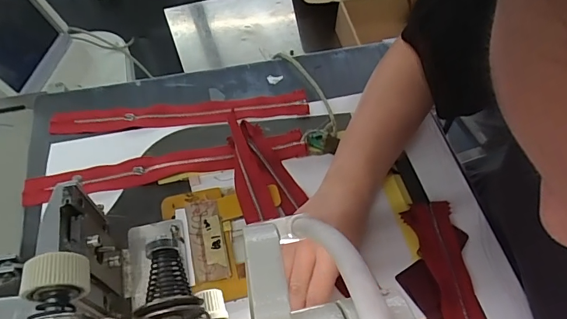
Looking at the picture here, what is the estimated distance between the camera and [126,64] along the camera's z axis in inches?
27.99

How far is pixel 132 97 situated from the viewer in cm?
48.6

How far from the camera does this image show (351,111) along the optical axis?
1.591ft

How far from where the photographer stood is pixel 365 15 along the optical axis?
89.3 cm

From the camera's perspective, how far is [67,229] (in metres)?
0.29

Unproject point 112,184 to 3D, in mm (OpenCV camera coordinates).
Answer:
(-178, 26, 421)

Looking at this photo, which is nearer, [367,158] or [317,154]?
[367,158]

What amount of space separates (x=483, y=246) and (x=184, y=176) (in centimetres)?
31.1

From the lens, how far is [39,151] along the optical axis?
44.8cm

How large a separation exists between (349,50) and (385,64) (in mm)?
97

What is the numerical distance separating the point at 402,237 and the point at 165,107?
300 millimetres

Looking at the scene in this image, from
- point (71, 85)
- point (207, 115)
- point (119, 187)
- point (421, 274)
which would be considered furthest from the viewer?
point (71, 85)

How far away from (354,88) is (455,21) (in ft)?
1.64

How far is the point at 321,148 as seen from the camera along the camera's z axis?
1.468ft

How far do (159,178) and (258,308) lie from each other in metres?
0.34

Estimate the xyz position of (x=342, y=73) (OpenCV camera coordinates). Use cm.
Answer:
(7.5, -11.1, 51.8)

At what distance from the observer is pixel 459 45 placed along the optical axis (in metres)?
0.89

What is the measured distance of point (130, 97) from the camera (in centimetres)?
48.7

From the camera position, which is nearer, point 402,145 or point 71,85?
point 402,145

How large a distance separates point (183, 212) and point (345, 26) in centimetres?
66.0

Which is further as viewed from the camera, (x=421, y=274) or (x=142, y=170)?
(x=142, y=170)

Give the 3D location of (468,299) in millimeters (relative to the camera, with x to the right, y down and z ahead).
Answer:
(173, 131, 378)

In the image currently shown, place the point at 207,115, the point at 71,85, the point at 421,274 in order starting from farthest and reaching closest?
the point at 71,85, the point at 207,115, the point at 421,274
